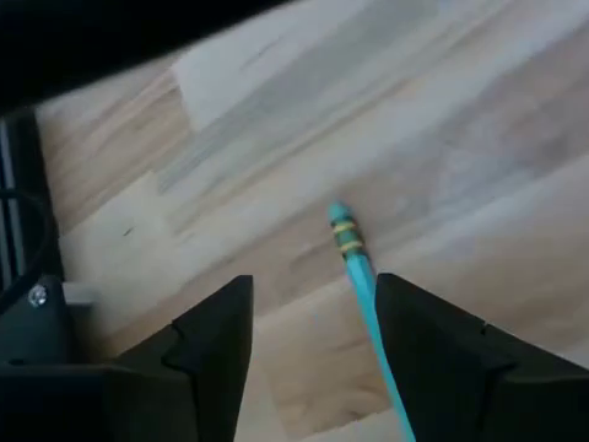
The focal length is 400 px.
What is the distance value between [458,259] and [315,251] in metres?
0.048

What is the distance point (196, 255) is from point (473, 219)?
110 millimetres

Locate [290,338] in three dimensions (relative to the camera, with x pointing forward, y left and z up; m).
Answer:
(0.145, 0.002, -0.043)

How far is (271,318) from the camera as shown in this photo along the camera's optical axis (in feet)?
0.492

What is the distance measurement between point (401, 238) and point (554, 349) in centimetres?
5.1

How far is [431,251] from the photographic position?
0.127 meters

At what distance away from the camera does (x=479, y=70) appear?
12.9 centimetres

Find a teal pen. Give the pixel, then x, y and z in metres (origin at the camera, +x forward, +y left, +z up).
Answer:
(358, 265), at (0.135, -0.022, -0.015)

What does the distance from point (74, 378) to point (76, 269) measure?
7.94 inches

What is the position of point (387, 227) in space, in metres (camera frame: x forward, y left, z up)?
(0.135, -0.031, -0.002)

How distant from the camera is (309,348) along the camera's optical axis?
14.1 centimetres

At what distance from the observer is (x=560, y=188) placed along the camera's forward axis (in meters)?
0.114

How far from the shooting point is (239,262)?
161 millimetres

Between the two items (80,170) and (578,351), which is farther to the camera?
(80,170)

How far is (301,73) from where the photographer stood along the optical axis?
0.529ft

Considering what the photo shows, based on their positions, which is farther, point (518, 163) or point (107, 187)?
point (107, 187)

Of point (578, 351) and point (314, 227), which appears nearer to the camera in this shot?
point (578, 351)

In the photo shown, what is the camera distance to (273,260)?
154 millimetres
